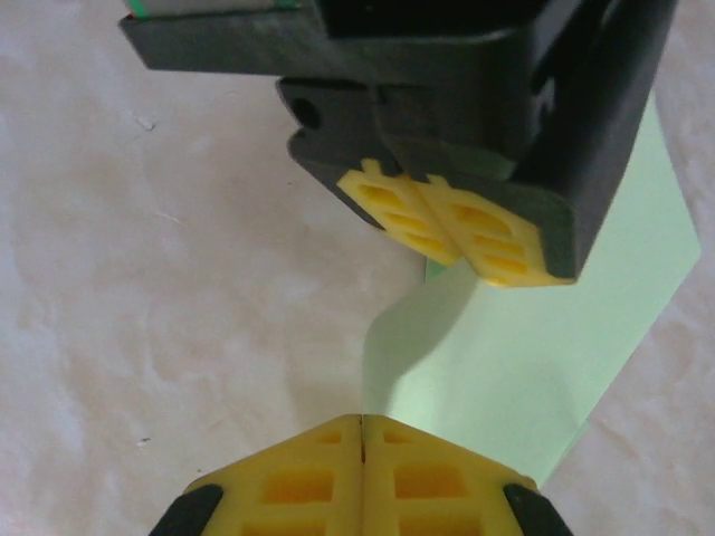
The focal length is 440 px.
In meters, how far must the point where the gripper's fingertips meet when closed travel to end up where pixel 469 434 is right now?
0.05

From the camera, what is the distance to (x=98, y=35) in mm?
139

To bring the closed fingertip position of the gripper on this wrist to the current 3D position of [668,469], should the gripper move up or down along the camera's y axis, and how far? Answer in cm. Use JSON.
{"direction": "down", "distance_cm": 4.0}

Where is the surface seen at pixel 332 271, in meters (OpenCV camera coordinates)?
(-0.008, 0.000, 0.144)

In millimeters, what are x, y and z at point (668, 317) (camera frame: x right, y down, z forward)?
(131, 19, 184)

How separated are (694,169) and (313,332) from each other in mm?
205

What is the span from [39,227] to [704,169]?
0.28 meters

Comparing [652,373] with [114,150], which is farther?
[652,373]

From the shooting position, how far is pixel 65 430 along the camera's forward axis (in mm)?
112

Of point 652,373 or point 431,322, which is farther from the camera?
point 652,373

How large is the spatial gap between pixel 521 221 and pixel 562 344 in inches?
3.80

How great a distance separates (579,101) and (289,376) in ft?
0.34

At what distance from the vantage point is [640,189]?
7.01 inches

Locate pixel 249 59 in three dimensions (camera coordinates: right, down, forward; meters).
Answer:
(-0.016, -0.031, 0.063)

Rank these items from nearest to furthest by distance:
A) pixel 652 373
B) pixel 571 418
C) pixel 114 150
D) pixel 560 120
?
1. pixel 560 120
2. pixel 114 150
3. pixel 571 418
4. pixel 652 373

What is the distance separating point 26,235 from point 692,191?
267 mm

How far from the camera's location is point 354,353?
140 millimetres

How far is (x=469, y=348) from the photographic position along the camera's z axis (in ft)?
0.40

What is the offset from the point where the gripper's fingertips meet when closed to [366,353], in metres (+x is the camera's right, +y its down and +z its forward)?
(0.002, -0.010, 0.045)

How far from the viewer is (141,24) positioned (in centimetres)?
7.0

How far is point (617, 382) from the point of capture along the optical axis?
168mm

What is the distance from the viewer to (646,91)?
0.07 meters

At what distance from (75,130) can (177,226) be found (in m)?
0.04

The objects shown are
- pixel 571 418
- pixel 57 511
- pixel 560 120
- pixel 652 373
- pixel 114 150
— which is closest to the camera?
pixel 560 120

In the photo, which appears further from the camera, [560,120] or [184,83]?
[184,83]

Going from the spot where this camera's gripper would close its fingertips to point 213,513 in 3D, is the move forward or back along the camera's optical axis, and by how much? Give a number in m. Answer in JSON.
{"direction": "back", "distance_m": 0.036}

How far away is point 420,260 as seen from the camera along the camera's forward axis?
155 millimetres
